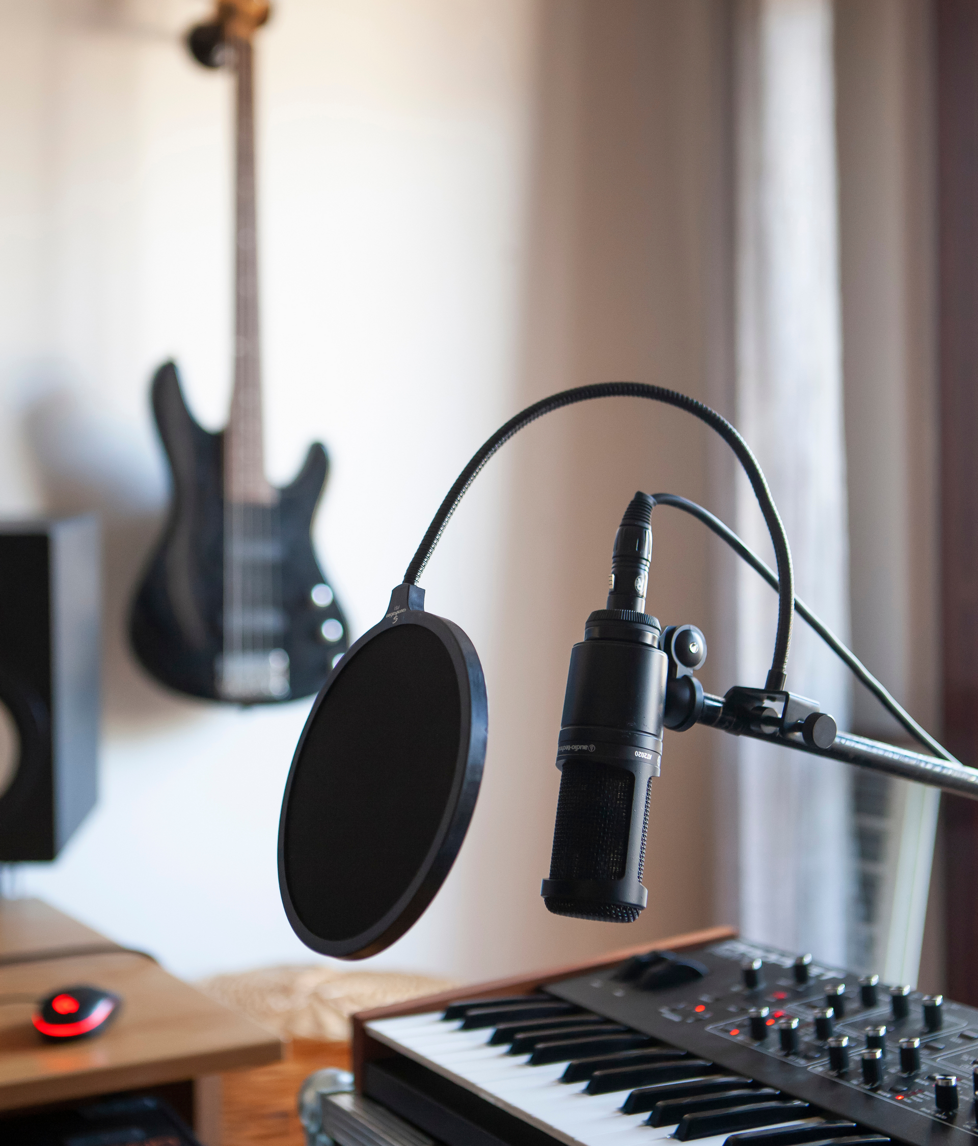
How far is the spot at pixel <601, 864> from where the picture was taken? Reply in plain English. The camera is 31.2 inches from the spot at pixel <601, 864>.
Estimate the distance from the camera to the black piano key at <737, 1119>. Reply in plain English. That's 37.3 inches.
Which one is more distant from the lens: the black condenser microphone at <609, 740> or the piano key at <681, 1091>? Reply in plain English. I'd go with the piano key.
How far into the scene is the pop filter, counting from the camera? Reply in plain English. About 30.3 inches from the camera.
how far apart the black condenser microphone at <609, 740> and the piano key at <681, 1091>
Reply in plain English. 11.0 inches or so.
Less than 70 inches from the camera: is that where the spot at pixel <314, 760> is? Yes
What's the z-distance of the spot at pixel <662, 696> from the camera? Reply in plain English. Roughly 32.4 inches.
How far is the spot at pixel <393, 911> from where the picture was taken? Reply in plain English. Depth: 28.7 inches.
